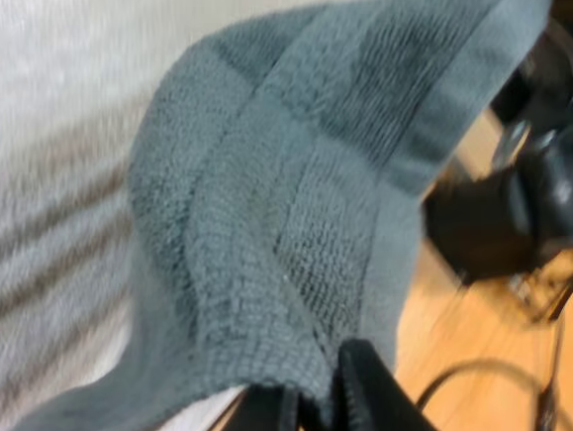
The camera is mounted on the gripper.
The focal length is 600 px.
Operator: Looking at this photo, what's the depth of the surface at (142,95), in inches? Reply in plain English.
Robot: From the viewpoint of this photo, the surface at (142,95) is 17.0 in away.
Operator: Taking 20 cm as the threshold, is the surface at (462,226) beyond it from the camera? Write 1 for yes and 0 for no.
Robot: 1
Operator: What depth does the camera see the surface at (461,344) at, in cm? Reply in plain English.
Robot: The surface at (461,344) has a depth from the camera of 54.3 cm.
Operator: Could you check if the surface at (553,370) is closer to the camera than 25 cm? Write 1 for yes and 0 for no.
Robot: 0
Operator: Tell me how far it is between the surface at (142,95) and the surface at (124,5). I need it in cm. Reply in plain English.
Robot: Measured in 3D, the distance from the surface at (142,95) to the surface at (124,5) is 7.0 cm.
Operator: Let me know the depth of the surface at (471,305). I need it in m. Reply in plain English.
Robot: From the lens, the surface at (471,305) is about 0.564 m away.
